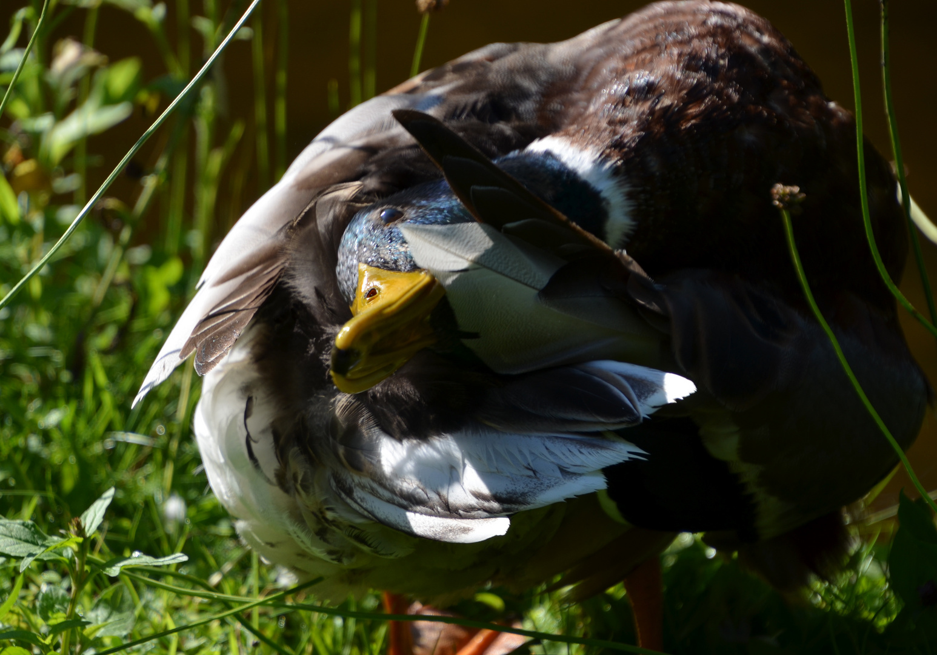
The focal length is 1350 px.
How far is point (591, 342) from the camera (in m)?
0.37
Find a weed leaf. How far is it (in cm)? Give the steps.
Location: (140, 561)
Edges: (101, 567), (187, 555)
Apparent size = sqrt((187 - 101)^2 + (567 - 555)^2) = 87 px
Physical size: about 2.4 cm
Depth = focal length * physical size / apparent size = 1350 * 2.4 / 87 = 37.2 cm
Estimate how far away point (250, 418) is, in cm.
41.0
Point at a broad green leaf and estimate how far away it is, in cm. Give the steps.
Location: (83, 127)
Edges: (45, 149), (130, 102)
Apparent size = sqrt((130 - 45)^2 + (149 - 102)^2) = 97 px
Physical size: about 4.2 cm
Depth = focal length * physical size / apparent size = 1350 * 4.2 / 97 = 58.5 cm
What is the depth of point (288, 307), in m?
0.41
